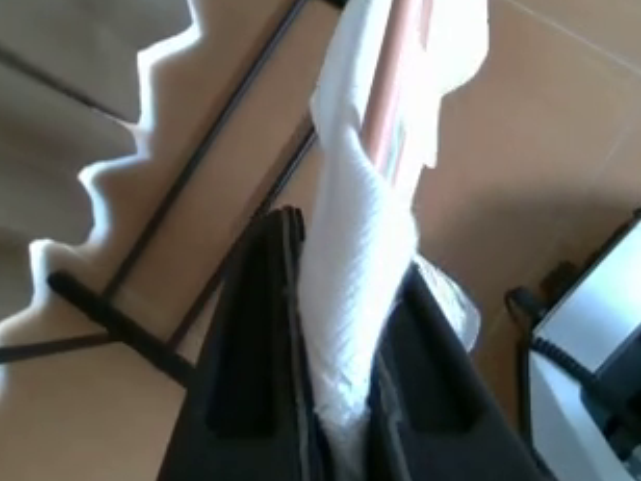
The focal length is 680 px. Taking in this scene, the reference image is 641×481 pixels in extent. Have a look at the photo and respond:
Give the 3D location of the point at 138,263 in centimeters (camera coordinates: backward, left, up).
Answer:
(-130.4, 35.6, -4.5)

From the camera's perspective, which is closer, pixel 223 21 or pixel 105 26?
pixel 105 26

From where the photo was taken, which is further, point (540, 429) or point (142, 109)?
point (142, 109)

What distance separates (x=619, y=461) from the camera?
0.949 metres

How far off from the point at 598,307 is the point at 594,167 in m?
0.351

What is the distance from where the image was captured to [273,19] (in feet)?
4.265

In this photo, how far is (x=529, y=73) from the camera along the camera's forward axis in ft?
4.048

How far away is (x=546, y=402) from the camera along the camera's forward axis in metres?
0.955

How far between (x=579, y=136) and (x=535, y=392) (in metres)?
0.489

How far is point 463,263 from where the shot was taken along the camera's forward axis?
48.36 inches

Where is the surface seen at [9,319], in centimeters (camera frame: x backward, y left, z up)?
(-131.5, 62.4, -15.8)

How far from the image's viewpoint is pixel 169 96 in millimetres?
1319

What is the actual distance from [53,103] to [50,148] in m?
0.152

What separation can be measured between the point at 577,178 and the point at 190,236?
70.1 centimetres

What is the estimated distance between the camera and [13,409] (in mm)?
1329

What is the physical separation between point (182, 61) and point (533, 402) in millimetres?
881

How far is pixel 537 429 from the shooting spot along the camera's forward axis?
0.961 m

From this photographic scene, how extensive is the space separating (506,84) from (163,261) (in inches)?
27.82

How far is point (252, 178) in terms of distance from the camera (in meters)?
1.286

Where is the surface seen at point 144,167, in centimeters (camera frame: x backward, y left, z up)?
(-131.8, 34.6, 14.3)
